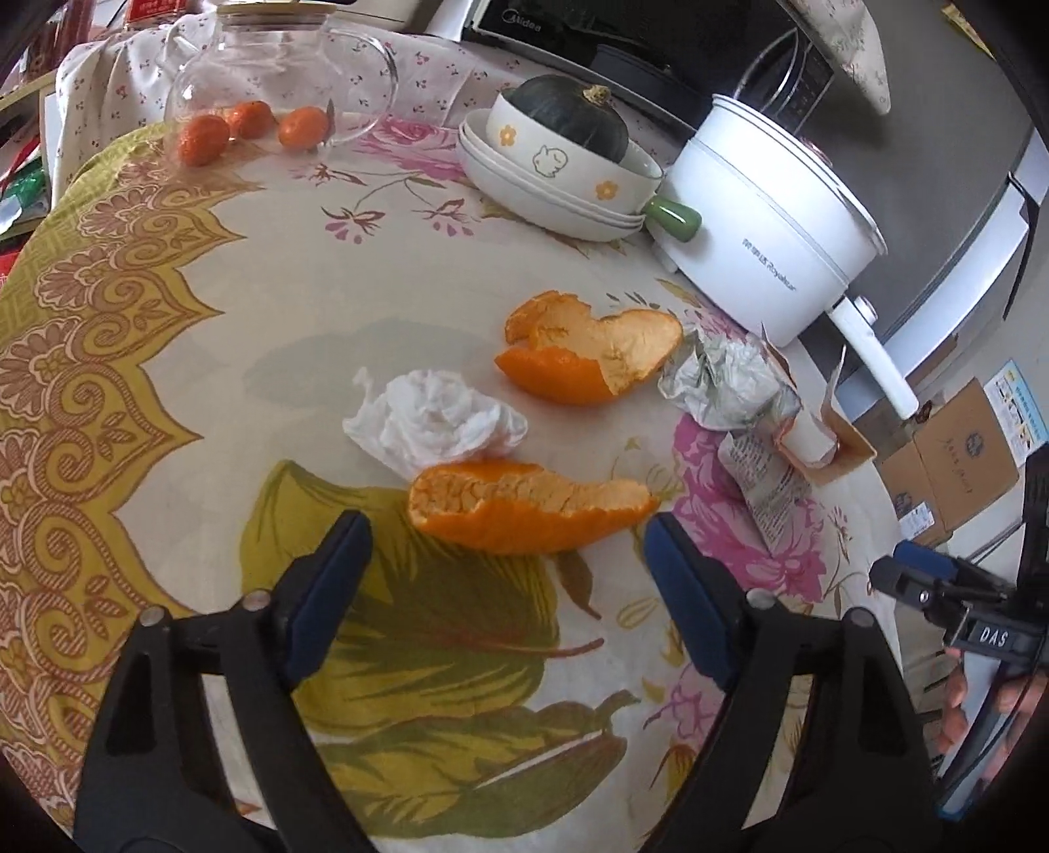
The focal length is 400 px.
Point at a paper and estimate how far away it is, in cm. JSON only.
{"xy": [427, 418], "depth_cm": 11.1}
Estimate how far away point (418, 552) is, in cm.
12.0
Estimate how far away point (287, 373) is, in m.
0.135
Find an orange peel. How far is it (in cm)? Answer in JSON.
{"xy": [497, 508], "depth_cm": 10.7}
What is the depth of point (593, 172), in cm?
23.2
